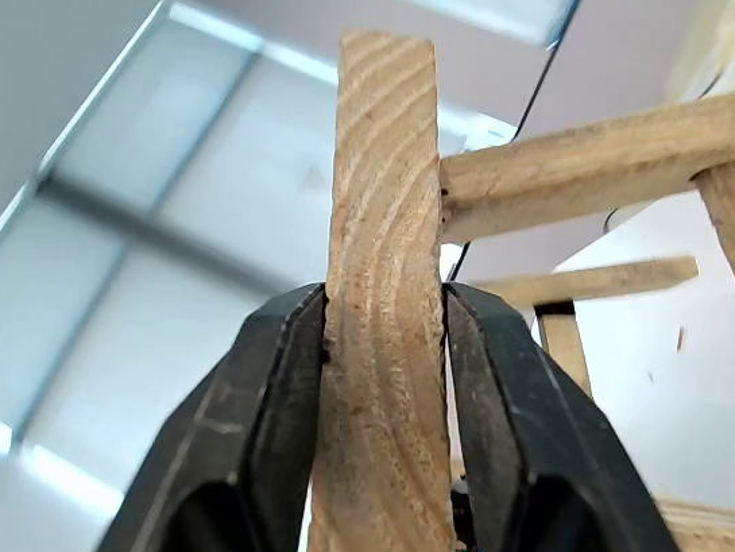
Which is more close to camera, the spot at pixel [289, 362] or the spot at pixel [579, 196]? spot at pixel [289, 362]
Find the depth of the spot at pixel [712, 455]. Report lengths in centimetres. 31.2
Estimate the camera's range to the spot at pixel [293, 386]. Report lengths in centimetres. 7.0
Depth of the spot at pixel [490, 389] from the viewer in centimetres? 6.3
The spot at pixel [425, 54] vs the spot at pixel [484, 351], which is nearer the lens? spot at pixel [484, 351]
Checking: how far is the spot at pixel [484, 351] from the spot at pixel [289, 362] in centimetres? 3.3
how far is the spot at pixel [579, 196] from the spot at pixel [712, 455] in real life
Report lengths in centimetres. 32.6
